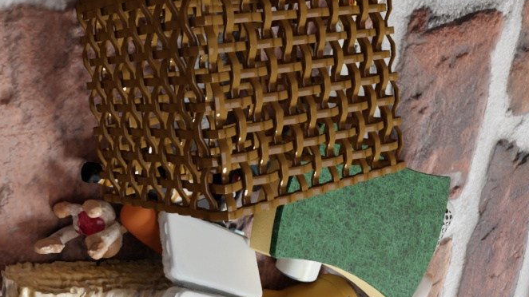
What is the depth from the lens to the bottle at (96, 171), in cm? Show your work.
Edges: (80, 175), (179, 197)
Actual size across the view ≈ 11.9 cm
Apparent size = √((179 − 80)² + (197 − 175)²) = 101 px
Focal length ≈ 730 px
Distance = focal length × actual size ÷ apparent size = 730 × 11.9 ÷ 101 = 86.0 cm
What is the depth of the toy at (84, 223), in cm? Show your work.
Edges: (34, 244), (122, 244)
Actual size across the view ≈ 10.0 cm
Apparent size = 122 − 34 = 88 px
Distance = focal length × actual size ÷ apparent size = 730 × 10.0 ÷ 88 = 83.0 cm
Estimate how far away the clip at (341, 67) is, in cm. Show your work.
Edges: (336, 13), (337, 123)
Actual size across the view ≈ 15.3 cm
Apparent size = √((337 − 336)² + (123 − 13)²) = 110 px
Distance = focal length × actual size ÷ apparent size = 730 × 15.3 ÷ 110 = 101.5 cm
